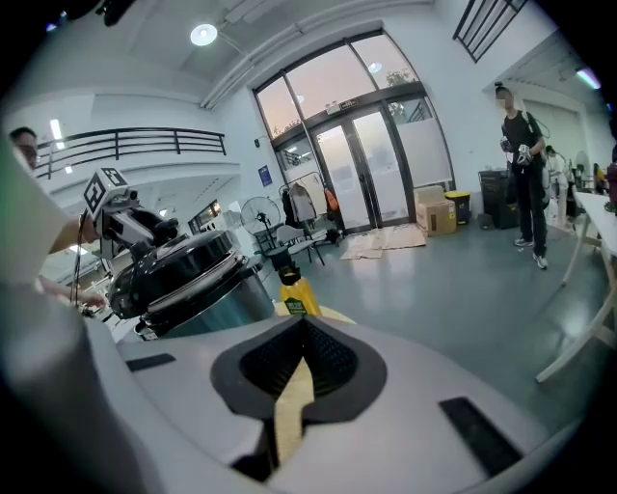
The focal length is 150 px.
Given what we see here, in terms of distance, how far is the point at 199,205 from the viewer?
4.51 meters

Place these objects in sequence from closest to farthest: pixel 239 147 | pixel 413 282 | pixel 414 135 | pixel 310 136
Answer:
pixel 413 282 → pixel 414 135 → pixel 310 136 → pixel 239 147

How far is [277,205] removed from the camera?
3157mm

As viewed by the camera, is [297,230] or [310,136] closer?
[297,230]

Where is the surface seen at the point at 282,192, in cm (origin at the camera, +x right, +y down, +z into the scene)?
(-48.9, -105.5, 287.7)

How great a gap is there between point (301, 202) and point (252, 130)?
2184mm

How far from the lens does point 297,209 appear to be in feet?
9.35

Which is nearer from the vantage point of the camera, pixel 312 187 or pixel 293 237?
pixel 293 237

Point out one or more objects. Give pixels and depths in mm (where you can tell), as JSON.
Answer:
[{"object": "pot", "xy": [207, 304], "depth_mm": 166}, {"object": "lid", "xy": [169, 256]}, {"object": "thin slit", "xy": [294, 381]}]

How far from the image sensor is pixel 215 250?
0.21m

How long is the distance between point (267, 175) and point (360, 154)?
205.1cm

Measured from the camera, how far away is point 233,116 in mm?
2819

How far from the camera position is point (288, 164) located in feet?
10.42

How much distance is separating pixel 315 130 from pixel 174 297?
11.595ft

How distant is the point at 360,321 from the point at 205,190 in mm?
5280

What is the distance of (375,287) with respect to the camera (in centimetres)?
139.1

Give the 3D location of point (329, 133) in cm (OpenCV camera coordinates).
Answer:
(46.4, -228.1, 257.7)

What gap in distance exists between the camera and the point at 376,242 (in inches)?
92.26
